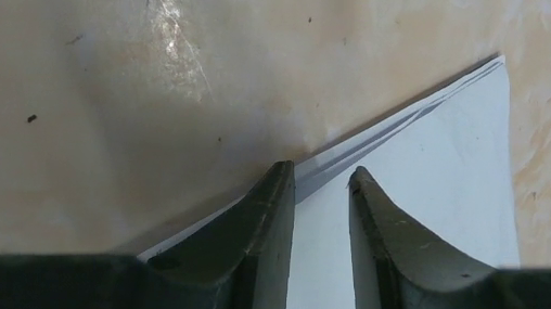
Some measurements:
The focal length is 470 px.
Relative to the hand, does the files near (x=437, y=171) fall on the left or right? Right.
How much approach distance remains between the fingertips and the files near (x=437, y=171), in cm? 3.4cm.
